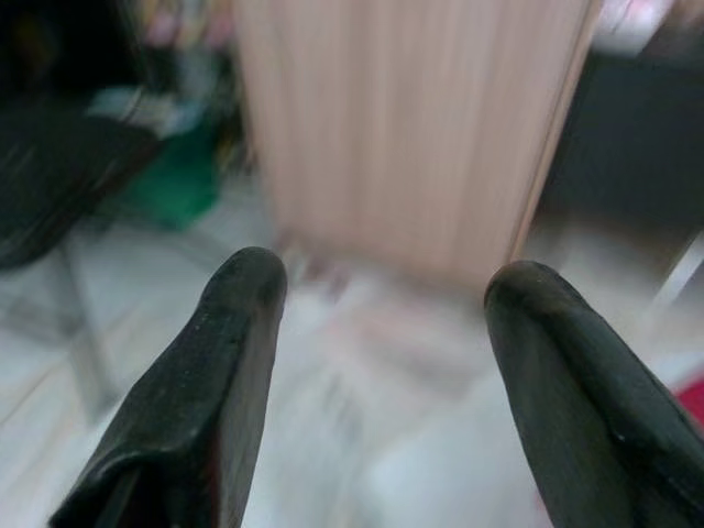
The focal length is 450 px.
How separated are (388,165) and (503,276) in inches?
30.50

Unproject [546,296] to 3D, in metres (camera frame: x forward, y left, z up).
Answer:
(0.082, -0.035, -0.006)

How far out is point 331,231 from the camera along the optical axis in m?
1.026

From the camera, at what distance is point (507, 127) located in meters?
0.715

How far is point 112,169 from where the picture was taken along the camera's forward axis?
78.5cm

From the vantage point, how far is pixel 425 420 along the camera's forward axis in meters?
0.831

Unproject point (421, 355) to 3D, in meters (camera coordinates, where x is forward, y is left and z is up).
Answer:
(0.930, -0.138, -0.195)

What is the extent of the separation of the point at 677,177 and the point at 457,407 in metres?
0.593

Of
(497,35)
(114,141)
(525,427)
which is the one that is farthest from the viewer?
(114,141)

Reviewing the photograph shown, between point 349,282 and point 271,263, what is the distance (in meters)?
0.989

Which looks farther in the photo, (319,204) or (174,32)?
(174,32)

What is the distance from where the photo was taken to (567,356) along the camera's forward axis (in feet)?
0.225

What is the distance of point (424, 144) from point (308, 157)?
0.813ft

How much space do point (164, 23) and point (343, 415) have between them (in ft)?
3.468

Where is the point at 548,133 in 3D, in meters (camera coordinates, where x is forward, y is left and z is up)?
(0.696, -0.302, 0.200)

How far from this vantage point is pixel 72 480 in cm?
75.5

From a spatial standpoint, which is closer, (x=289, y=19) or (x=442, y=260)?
(x=289, y=19)

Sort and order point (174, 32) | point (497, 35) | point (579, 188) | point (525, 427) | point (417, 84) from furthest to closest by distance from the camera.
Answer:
point (174, 32) > point (579, 188) > point (417, 84) > point (497, 35) > point (525, 427)

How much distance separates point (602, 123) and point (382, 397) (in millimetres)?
652

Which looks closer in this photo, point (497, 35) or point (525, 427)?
point (525, 427)

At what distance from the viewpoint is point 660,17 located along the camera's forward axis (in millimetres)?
699

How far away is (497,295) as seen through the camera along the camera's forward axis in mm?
100

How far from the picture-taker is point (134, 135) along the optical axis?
0.819m
